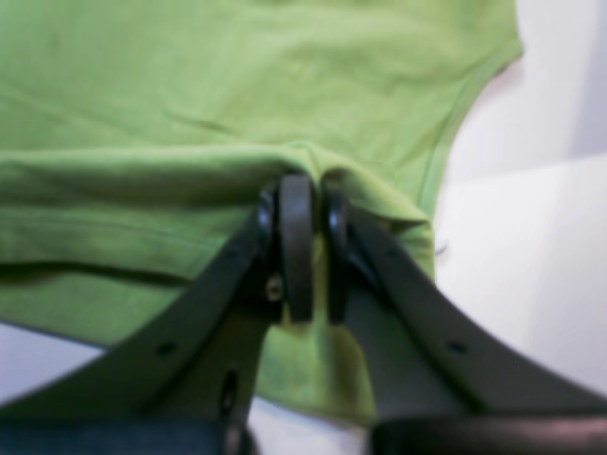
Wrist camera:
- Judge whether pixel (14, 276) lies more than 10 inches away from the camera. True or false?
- false
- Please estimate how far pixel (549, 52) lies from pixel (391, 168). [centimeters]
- around 13.1 centimeters
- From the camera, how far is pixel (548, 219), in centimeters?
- around 19.8 centimeters
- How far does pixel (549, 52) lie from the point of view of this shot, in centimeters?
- around 20.5 centimeters
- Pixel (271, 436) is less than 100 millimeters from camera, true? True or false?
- false
